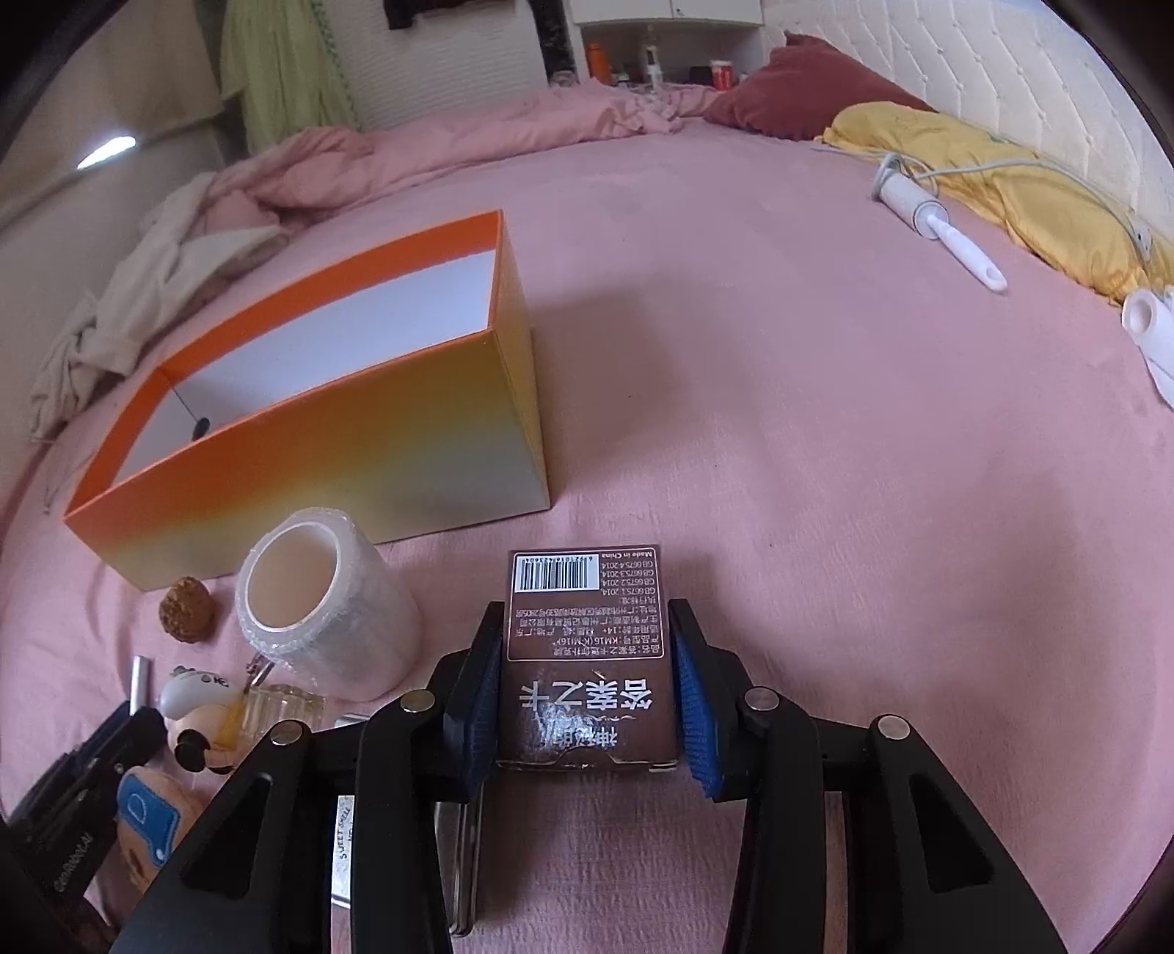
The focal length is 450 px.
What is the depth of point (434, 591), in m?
0.129
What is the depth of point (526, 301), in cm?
23.1
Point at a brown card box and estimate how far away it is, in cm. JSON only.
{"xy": [588, 661], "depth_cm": 8.9}
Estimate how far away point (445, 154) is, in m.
0.689
